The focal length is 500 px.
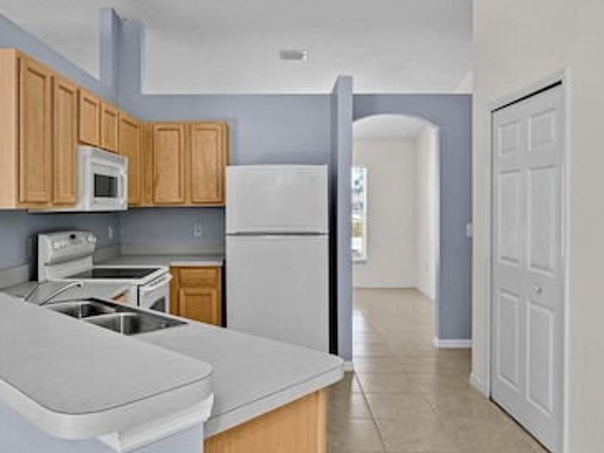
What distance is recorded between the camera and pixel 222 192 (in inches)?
178

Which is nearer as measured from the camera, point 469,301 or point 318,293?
point 318,293

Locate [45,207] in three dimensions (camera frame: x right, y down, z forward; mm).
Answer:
(-1290, -97, 2425)

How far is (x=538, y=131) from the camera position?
2733mm

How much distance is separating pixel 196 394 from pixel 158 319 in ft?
3.47

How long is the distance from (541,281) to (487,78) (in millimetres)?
1391

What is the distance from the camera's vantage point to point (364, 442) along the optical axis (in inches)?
110

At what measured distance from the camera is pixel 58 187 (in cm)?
256

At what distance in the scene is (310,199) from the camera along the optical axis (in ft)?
13.0

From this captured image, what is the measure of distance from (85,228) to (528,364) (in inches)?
127

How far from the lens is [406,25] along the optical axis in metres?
4.70

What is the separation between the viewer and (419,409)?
3264mm

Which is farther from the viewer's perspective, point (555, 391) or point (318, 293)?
point (318, 293)

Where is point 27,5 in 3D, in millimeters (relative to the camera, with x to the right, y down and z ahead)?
(-2325, -1867, 4040)

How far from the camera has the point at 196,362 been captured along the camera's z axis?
3.09 ft

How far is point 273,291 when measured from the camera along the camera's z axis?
3.96 m

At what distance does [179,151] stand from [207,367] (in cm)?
382

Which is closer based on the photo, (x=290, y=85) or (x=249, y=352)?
(x=249, y=352)

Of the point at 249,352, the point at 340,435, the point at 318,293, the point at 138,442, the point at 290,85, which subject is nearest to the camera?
the point at 138,442

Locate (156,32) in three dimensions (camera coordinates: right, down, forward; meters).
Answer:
(-1.44, -1.91, 4.77)

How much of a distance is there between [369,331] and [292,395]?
14.4ft

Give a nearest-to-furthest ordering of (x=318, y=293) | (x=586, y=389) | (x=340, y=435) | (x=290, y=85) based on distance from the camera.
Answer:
(x=586, y=389), (x=340, y=435), (x=318, y=293), (x=290, y=85)

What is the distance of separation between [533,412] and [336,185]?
2267 mm
